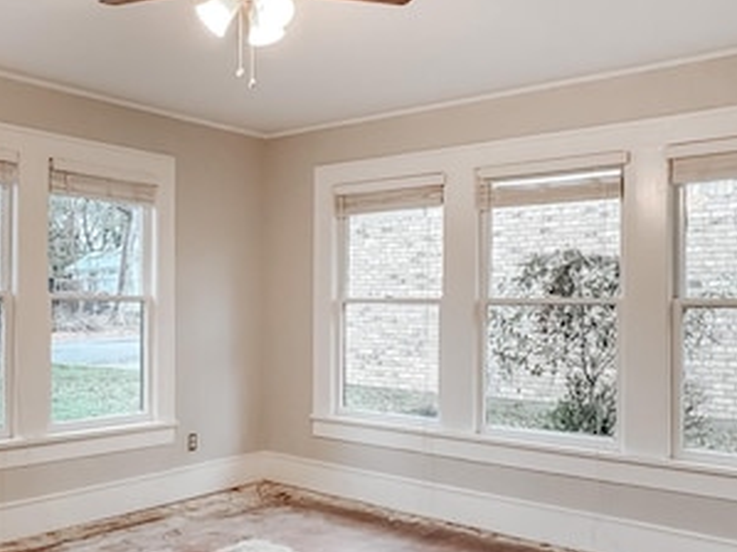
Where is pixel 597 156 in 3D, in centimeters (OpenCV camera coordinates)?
(121, -66, 470)

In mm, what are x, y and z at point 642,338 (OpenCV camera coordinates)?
(1401, 341, 4546)

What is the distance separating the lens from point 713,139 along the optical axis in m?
4.41

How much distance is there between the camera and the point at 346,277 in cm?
565

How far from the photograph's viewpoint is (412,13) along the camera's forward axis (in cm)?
359

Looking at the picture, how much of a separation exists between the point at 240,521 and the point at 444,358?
165cm

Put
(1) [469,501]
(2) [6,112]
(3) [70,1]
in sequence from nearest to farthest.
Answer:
(3) [70,1] → (2) [6,112] → (1) [469,501]

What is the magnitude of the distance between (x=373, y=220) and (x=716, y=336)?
216 centimetres

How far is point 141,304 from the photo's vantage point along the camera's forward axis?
497cm

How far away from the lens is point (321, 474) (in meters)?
5.59

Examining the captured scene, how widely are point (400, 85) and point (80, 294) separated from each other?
2.29 meters

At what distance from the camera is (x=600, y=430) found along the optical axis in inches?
186

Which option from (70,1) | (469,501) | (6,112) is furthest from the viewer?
(469,501)

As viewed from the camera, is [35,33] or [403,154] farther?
[403,154]

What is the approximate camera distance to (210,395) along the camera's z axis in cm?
545

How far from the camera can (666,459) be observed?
447cm

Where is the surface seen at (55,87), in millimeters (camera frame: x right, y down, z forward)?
(-1846, -1120, 4350)

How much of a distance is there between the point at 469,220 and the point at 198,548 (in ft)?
8.42

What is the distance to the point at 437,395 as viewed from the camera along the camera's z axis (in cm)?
521

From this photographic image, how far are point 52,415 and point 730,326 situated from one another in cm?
368

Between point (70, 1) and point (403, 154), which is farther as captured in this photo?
point (403, 154)

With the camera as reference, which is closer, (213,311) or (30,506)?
(30,506)

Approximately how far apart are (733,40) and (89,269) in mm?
3632
